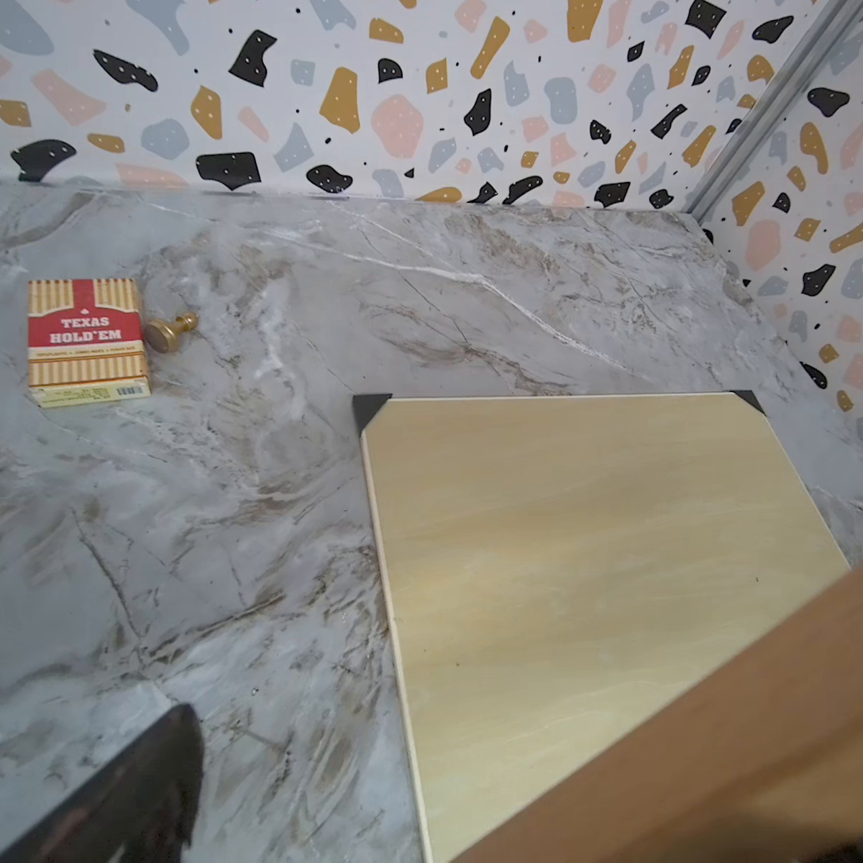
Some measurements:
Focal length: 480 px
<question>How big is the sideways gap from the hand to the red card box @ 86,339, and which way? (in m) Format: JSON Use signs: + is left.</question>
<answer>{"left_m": 0.251}</answer>
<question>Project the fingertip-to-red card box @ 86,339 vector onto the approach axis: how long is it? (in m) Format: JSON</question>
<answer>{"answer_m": 0.267}</answer>
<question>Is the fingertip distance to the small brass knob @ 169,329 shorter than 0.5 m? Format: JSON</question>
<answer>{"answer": true}</answer>
